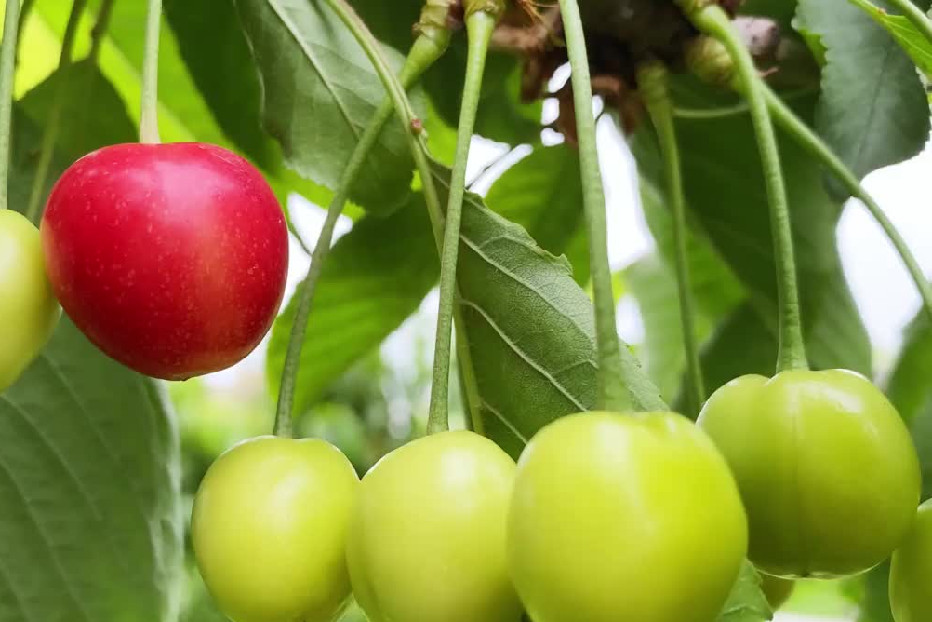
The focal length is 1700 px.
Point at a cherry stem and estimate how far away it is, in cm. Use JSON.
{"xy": [456, 209], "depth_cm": 14.8}
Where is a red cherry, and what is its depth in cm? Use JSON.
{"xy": [166, 255], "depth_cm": 14.6}
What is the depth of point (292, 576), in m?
0.145
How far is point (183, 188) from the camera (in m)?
0.147
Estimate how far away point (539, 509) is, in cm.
12.3
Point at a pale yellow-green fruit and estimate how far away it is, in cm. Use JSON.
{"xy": [434, 547], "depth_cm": 13.3}
